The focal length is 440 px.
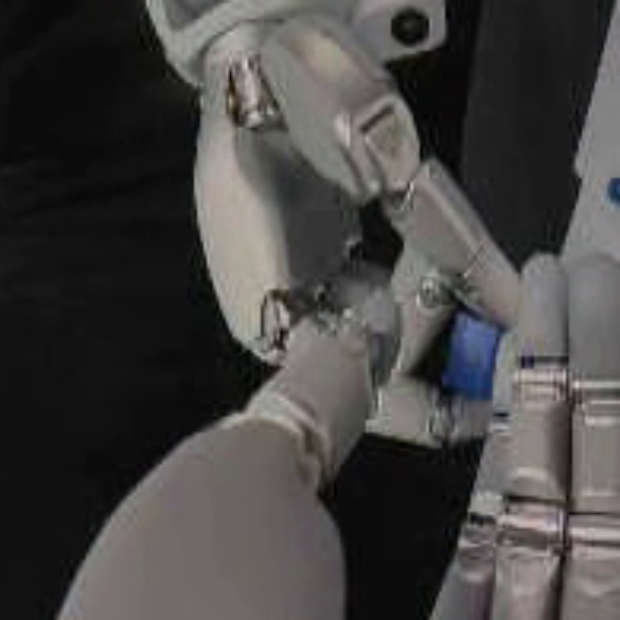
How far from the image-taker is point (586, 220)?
0.29 m

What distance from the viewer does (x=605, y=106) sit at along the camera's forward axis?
0.778 feet

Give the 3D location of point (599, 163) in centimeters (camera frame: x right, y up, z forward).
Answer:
(18.7, 8.8, 25.1)

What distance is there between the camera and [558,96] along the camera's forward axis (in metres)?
0.34

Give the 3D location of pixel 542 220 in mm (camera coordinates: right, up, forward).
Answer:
(225, 79, 396)

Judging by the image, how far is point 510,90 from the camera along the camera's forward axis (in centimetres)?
47.1

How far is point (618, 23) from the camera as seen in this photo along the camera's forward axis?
0.711ft

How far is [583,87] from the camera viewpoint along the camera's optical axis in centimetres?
29.5

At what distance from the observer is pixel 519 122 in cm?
44.4

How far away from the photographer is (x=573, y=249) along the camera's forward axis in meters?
0.32

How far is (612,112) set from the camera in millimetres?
230
